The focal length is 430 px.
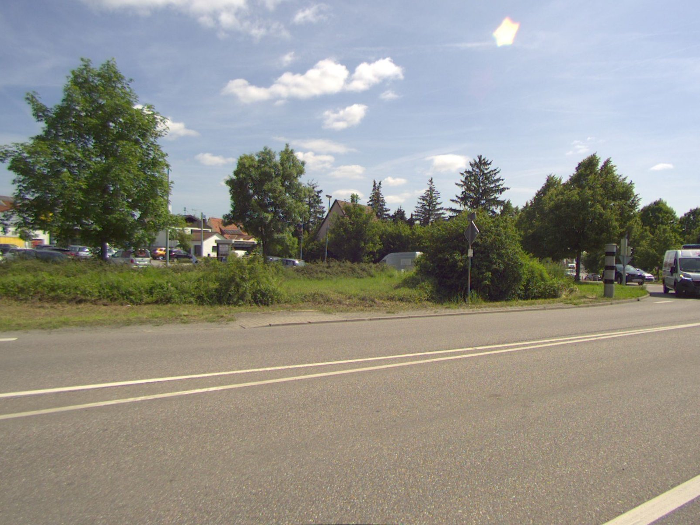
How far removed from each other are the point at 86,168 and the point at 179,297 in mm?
7726

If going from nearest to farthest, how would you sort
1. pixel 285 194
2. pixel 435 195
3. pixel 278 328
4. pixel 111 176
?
pixel 278 328 → pixel 111 176 → pixel 285 194 → pixel 435 195

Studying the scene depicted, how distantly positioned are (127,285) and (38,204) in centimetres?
727

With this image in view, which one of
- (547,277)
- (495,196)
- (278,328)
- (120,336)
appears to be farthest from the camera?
(495,196)

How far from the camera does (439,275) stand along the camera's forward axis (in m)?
22.4

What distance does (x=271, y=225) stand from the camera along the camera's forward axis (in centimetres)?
2620

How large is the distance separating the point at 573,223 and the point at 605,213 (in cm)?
222

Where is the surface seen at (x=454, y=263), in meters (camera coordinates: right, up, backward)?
(5.45, -0.06, -22.41)

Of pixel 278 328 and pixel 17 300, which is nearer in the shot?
pixel 278 328

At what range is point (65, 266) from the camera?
1652 cm

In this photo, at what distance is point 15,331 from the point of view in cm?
841

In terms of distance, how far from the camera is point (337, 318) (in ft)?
35.0

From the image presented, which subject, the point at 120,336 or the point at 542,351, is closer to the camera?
the point at 542,351

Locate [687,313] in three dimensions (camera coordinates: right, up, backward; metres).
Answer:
(10.59, -1.52, -13.42)

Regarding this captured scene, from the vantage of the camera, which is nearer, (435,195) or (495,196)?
(495,196)

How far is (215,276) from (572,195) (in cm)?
2796

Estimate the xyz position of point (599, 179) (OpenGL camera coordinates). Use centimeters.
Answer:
(1906, 611, -3288)

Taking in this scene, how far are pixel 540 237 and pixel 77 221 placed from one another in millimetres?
34929

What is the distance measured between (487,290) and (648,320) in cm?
1001

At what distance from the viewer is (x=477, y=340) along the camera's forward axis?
8.43m

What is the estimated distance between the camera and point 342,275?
96.8 feet

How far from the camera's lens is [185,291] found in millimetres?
14601

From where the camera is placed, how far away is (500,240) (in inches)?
887
